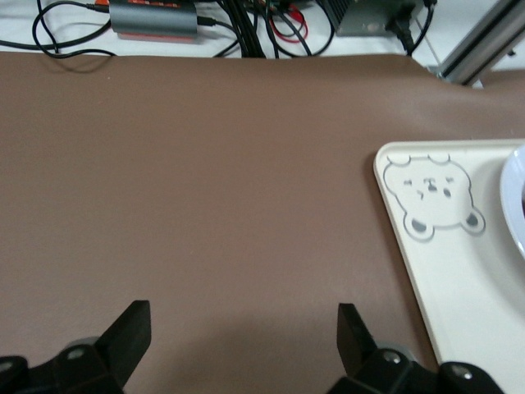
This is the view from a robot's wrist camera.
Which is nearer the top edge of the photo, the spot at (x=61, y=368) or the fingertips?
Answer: the fingertips
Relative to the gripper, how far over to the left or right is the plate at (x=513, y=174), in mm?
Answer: right: 281
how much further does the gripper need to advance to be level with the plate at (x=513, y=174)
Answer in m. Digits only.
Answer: 0.188
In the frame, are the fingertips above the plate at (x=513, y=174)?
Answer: no
